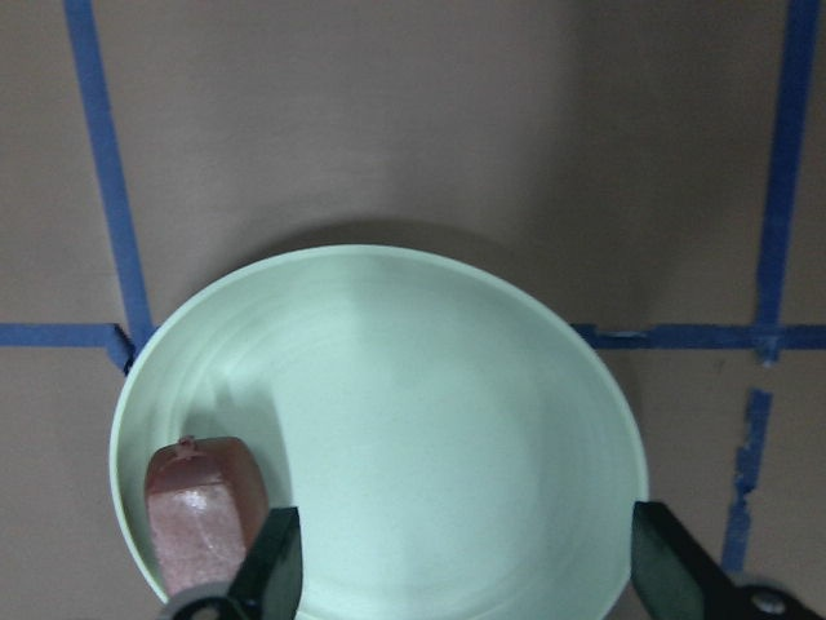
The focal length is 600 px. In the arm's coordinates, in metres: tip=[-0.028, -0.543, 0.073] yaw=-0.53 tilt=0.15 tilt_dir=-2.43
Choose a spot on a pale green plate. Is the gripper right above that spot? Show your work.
Pale green plate: at (448, 439)
Spot straight below the gripper: (458, 409)
Error right in the picture ≈ -0.004 m
Error up in the picture ≈ -0.014 m
Picture right, in the arm's axes = (cos(yaw), sin(yaw)) = (cos(-0.53), sin(-0.53)) = (0.863, -0.506)
Picture up, in the arm's axes = (-sin(yaw), cos(yaw)) = (0.506, 0.863)
Move = error right × picture right + error up × picture up = -0.004 × (0.863, -0.506) + (-0.014) × (0.506, 0.863) = (-0.011, -0.010) m
New position = tip + move = (-0.028, -0.543) + (-0.011, -0.010) = (-0.039, -0.553) m
Length of the move = √((-0.011)² + (-0.010)²) = 0.015 m
Lined up (within 0.02 m)? 0.015 < 0.02, so yes
